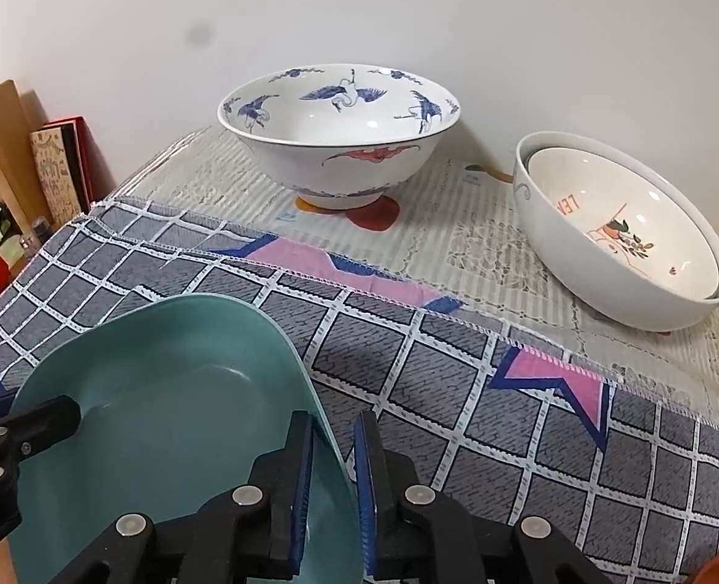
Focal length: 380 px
how far apart the surface at (513, 83) and the surface at (380, 542)
=> 36.2 cm.
What's the depth of the surface at (469, 402) in this frame?
=> 18.1 cm.
Tell me the distance from the viewpoint to the surface at (301, 354).
=> 19.0 cm.
Between the surface at (91, 50) and the surface at (548, 350), what's the distance?
=> 67.1 cm.
depth check: the surface at (513, 83) vs the surface at (380, 542), which is farther
=> The surface at (513, 83).
In this picture, how far from the camera is the surface at (91, 50)?
=> 37.4 cm.
Where along the depth axis is the surface at (169, 495), counting from the camera?
=> 12.9 cm.
